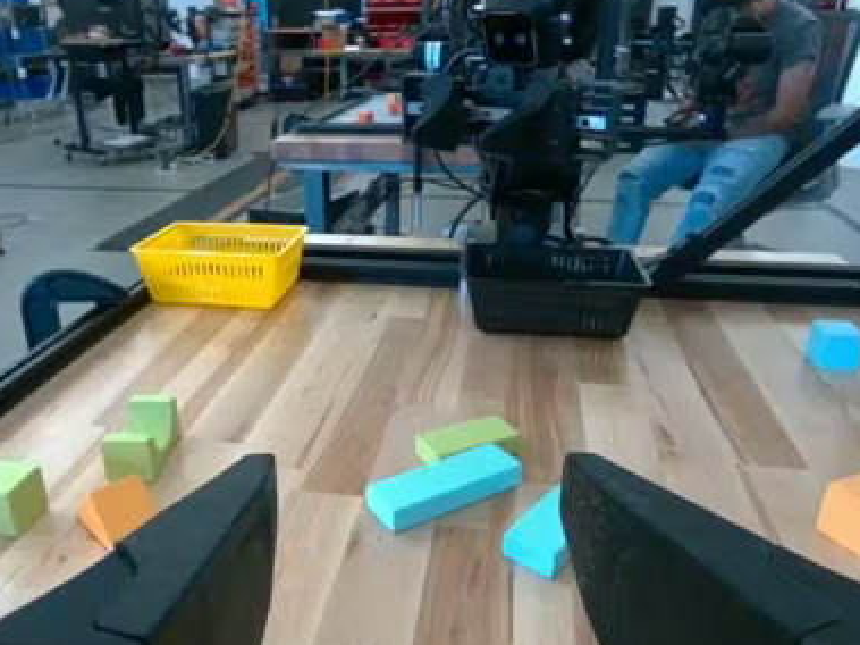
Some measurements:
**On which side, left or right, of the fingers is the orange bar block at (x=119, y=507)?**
I'm going with left.

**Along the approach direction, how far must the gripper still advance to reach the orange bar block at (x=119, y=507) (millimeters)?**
About 244 millimeters along the axis.

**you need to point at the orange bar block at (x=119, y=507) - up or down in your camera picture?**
That's a move down.

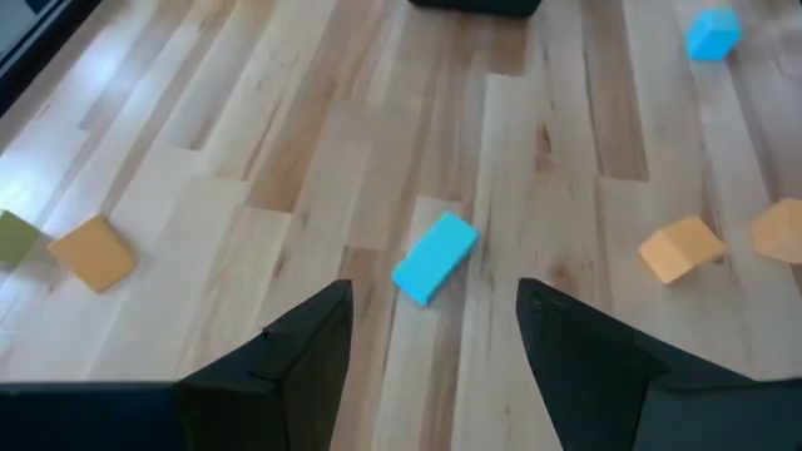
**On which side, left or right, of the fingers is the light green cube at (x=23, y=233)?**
I'm going with left.

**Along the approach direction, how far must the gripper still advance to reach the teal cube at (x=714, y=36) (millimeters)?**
About 302 millimeters along the axis.

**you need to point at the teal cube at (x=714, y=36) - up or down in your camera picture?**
That's a move up.

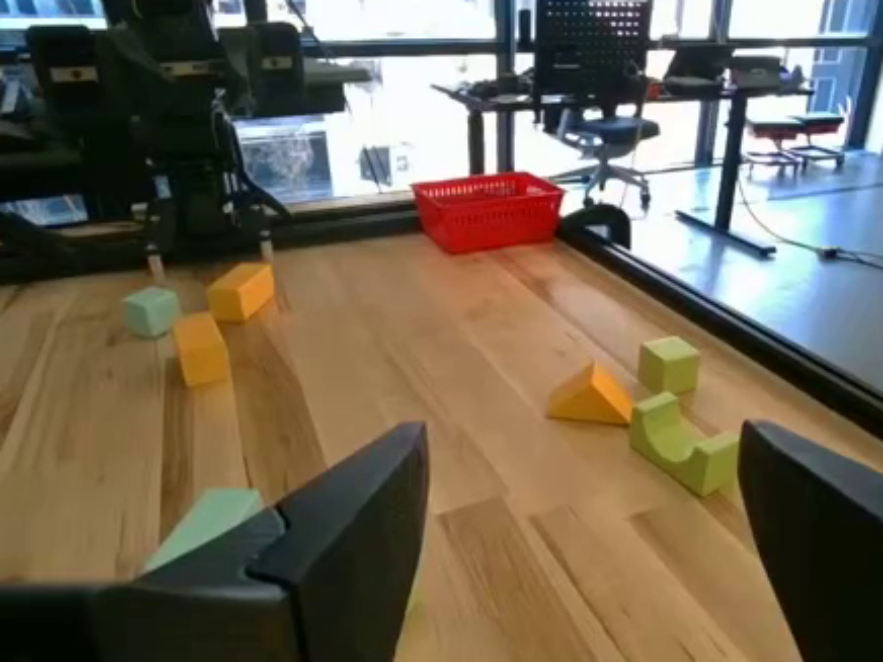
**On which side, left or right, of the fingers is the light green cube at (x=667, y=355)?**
I'm going with right.

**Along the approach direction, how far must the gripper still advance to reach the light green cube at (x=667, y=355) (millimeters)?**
About 319 millimeters along the axis.

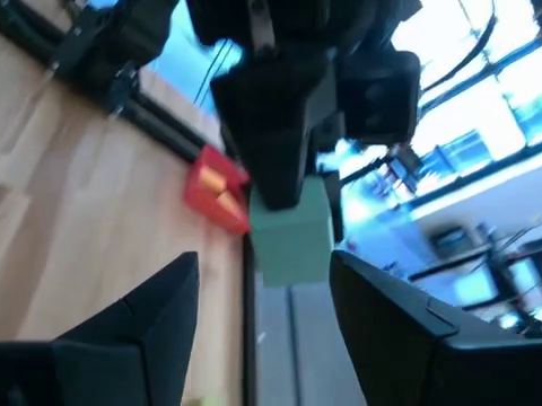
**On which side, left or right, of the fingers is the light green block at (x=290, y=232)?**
I'm going with right.

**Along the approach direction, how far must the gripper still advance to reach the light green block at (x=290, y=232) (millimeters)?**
About 35 millimeters along the axis.

